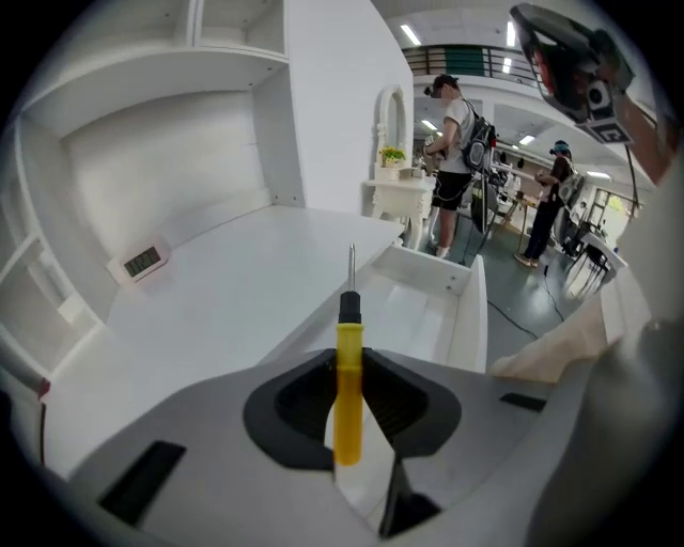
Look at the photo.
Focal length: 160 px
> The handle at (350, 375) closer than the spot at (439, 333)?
yes
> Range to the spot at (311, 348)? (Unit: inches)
10.6 in from the camera.
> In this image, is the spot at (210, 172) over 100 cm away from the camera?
no
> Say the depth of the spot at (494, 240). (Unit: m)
Somewhere near 2.125 m.
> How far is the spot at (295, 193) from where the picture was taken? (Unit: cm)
Looks like 56.1 cm.
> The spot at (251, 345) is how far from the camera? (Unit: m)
Depth: 0.156 m.
